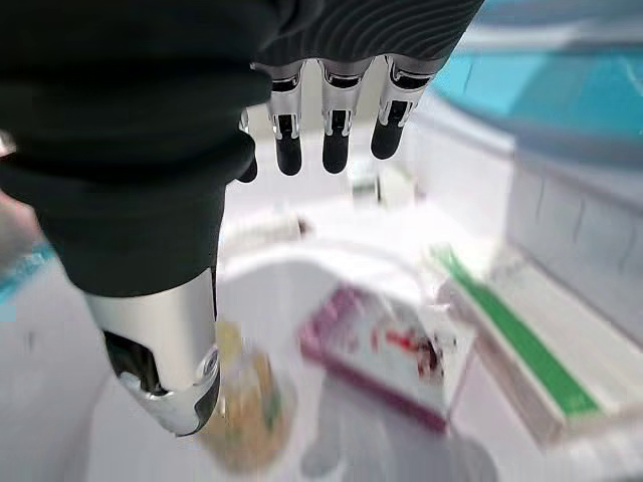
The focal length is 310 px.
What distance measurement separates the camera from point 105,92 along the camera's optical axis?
0.129 feet

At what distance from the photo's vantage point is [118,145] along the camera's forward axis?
0.145 feet

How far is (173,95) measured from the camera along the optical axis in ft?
0.14

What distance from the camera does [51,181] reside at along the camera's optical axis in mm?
45

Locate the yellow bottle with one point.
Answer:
(244,412)

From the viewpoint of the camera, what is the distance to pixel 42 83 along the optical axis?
3.8 cm

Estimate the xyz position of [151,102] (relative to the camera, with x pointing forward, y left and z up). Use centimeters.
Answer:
(4.1, 2.2, 1.9)

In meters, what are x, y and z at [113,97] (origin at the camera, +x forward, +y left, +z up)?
(0.040, 0.026, 0.019)

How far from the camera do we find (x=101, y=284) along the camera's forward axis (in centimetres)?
5.8

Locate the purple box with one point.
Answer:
(388, 351)

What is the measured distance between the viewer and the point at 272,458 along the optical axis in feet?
0.62

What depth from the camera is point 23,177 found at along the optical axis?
0.147 feet
